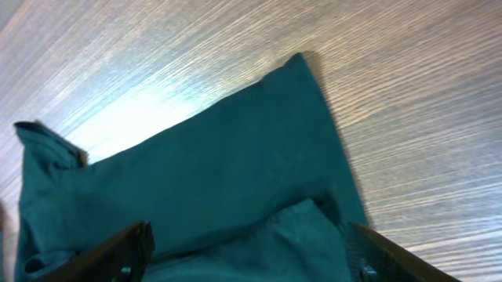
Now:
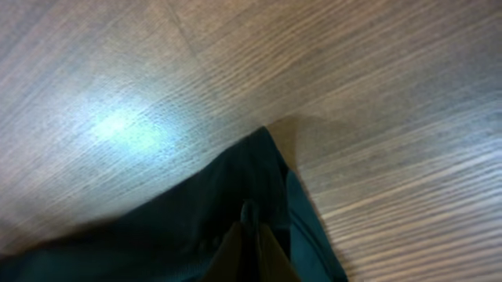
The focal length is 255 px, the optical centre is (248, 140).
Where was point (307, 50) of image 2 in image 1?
[384, 106]
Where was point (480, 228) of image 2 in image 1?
out of view
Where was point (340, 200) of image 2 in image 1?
[402, 240]
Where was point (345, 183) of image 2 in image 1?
[408, 225]
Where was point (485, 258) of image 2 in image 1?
out of view
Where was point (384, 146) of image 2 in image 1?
[449, 196]
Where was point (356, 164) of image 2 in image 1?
[420, 208]
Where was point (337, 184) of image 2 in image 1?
[400, 225]
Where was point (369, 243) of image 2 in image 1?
out of view
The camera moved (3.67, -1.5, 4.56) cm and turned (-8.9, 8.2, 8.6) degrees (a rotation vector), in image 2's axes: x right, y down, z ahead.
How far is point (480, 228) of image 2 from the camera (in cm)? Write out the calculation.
Match in image 1: out of view, so can't triangulate
Depth ≈ 18.8 cm
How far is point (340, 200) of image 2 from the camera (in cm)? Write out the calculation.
Match in image 1: (402, 240)
Lens distortion: small
Corrected for the turn = (402, 240) rotated by (8.9, -8.2, -8.6) degrees = (360, 173)
Parallax in y = 173 - 200 = -27 px
Pixels from centre = 173 - 140 = 33 px
Depth = (focal length × move down - pixels from centre × move ahead) / parallax = (255 × (-1.5) - 33 × 4.56) / (-27) = (-382.5 - 150.48) / (-27) = -532.98 / (-27) = 19.7 cm
